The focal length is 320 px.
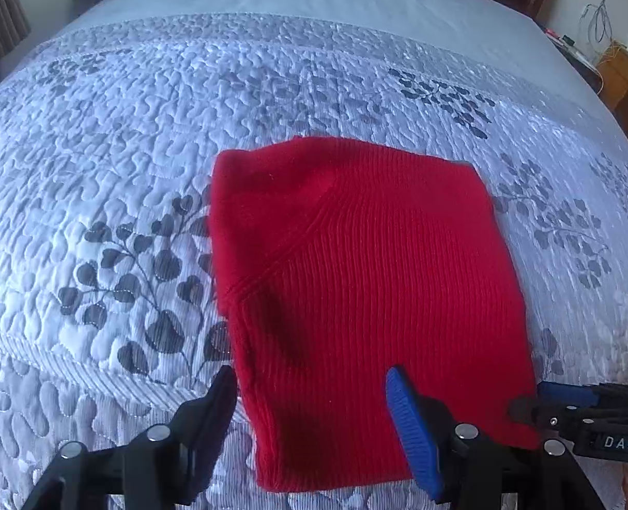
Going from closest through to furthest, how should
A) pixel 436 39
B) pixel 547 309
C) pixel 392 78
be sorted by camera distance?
pixel 547 309 → pixel 392 78 → pixel 436 39

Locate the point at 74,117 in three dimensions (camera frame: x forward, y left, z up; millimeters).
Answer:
(293, 302, 186)

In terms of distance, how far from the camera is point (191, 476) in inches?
2.38

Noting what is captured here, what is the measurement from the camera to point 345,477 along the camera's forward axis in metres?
0.141

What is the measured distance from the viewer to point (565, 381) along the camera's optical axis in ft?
0.690

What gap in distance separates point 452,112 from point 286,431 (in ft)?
1.496

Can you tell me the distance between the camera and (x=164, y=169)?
0.883 ft

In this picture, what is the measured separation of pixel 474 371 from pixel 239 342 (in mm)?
152

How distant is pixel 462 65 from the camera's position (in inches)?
19.83

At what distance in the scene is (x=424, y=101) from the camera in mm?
413

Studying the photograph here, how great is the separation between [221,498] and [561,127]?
29.33 inches

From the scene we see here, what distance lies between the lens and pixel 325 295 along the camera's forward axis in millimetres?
193

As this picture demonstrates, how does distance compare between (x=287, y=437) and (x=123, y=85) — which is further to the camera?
(x=123, y=85)

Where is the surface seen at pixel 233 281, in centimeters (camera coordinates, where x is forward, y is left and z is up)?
(18.9, 4.9, -1.6)

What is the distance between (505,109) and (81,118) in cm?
64.5

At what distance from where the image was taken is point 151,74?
1.146ft

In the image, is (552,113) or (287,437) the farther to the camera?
(552,113)

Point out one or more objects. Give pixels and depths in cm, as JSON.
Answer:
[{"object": "red ribbed knit garment", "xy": [363, 288], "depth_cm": 20.0}, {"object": "quilted grey-and-white bedspread", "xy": [104, 154], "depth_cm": 26.8}]
